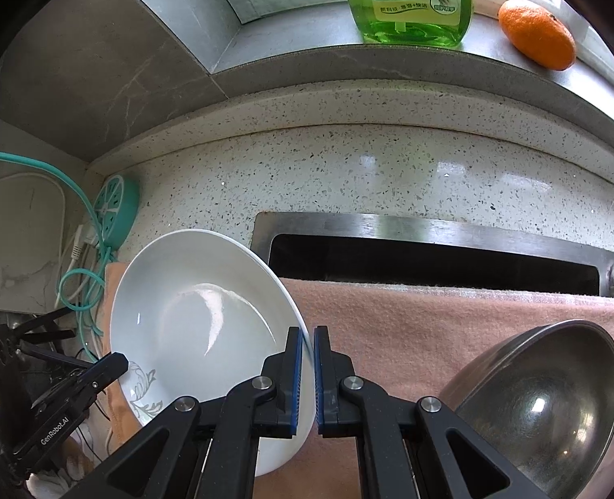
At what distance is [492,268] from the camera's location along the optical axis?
15.7 centimetres

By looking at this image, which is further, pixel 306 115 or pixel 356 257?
pixel 306 115

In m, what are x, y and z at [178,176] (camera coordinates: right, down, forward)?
(-0.160, -0.095, 0.276)

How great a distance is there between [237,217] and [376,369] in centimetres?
17.9

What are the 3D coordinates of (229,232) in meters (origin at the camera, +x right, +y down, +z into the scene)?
(-0.074, -0.017, 0.231)

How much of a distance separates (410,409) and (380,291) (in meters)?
0.088

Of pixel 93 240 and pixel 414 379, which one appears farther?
pixel 93 240

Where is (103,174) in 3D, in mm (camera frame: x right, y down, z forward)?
(-388, -154, 346)

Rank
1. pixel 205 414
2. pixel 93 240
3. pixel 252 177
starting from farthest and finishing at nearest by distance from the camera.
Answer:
pixel 93 240, pixel 252 177, pixel 205 414

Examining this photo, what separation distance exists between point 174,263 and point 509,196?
0.281 meters

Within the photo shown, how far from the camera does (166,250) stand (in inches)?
6.31

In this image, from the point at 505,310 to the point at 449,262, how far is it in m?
0.060

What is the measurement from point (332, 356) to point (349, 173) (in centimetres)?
16.2

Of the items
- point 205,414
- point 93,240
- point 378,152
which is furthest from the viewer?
point 93,240

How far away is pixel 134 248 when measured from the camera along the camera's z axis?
27.5 cm

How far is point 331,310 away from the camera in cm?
15.3

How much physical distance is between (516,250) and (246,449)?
8.64 inches

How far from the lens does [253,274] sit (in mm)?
142

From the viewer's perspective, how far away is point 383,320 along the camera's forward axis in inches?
5.60

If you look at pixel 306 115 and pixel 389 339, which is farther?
pixel 306 115

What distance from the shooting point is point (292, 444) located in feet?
0.358

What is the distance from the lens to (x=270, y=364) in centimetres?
8.9

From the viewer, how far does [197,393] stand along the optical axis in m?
0.153
